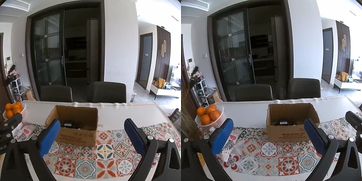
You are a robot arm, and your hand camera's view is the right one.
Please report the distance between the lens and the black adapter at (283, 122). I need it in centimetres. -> roughly 43.1 cm
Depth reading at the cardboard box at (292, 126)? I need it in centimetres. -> roughly 31.3 cm
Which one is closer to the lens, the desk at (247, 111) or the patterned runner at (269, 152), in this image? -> the patterned runner
